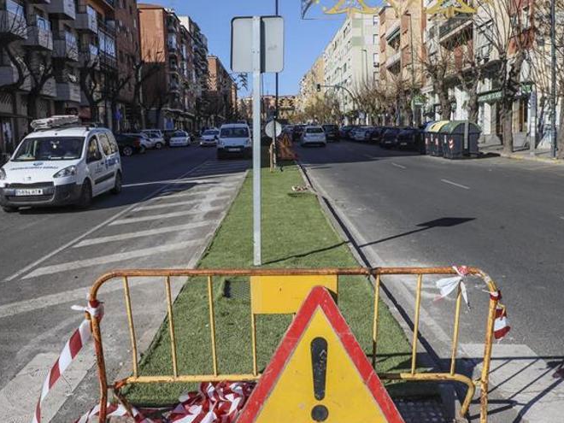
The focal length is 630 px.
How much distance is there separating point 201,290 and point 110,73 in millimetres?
47641

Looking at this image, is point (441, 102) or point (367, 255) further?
point (441, 102)

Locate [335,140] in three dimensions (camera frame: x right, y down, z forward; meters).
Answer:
(5.22, -6.92, 61.51)

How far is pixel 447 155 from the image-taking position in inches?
1249

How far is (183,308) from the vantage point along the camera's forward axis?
6.03 m

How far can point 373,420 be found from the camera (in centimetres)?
304

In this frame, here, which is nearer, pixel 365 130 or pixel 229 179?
pixel 229 179

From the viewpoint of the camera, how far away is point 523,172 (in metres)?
22.3

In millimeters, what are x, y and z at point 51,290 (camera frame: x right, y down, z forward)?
(-2585, 893, 7197)

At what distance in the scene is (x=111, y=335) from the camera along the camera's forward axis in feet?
18.5

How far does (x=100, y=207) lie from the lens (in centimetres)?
1454

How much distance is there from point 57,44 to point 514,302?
43680 millimetres

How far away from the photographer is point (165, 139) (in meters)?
59.6

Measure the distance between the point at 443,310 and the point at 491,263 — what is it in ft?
6.96

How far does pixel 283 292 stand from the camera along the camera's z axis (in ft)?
11.9

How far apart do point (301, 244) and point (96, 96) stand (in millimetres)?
52392

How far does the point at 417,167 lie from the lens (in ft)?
81.4

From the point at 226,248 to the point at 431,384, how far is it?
5.01m

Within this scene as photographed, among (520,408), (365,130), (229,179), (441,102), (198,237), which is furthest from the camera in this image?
(365,130)

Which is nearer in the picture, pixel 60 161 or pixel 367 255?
pixel 367 255

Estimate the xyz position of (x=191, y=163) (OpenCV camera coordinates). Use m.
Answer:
(-4.24, -2.25, 29.95)

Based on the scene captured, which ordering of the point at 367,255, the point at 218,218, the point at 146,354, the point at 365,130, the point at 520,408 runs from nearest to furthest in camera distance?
the point at 520,408 < the point at 146,354 < the point at 367,255 < the point at 218,218 < the point at 365,130

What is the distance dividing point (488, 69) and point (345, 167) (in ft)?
68.3
